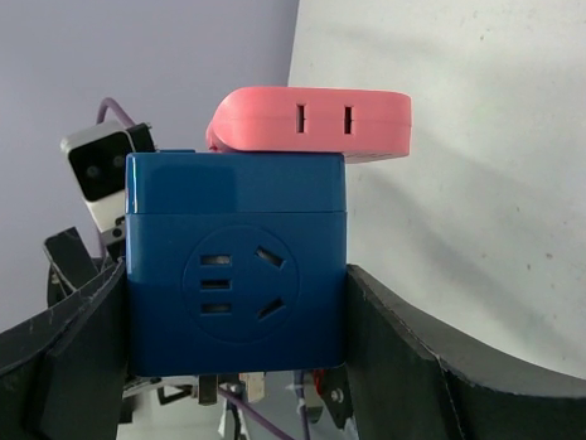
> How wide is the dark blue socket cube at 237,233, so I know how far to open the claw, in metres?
My estimate is 0.056 m.
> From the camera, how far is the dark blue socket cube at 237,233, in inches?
Roughly 5.0 in from the viewpoint.
